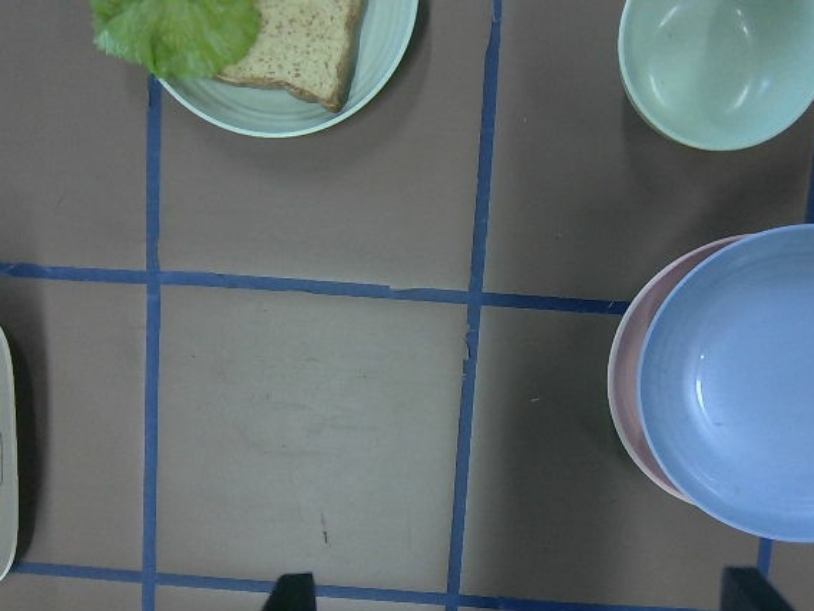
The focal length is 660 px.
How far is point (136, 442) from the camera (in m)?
0.512
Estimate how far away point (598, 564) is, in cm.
52.0
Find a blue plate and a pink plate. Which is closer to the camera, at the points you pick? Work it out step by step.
Blue plate: at (778, 369), depth ~ 42.2 cm
Pink plate: at (635, 323), depth ~ 46.8 cm
Depths: 42.2 < 46.8
Closer to the camera: blue plate
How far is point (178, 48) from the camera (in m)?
0.437
